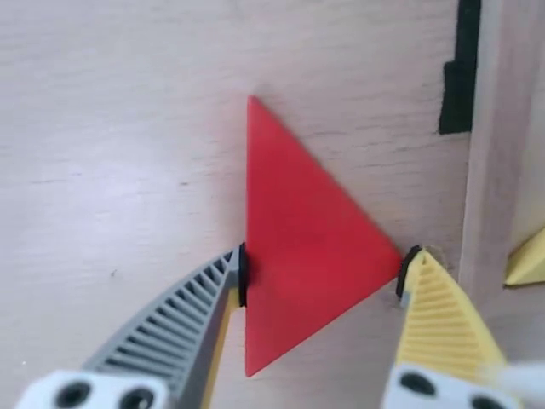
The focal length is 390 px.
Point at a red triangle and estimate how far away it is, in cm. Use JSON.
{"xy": [298, 256], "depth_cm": 12.1}
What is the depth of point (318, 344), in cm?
13.8
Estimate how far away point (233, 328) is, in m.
0.14
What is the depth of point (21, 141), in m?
0.11
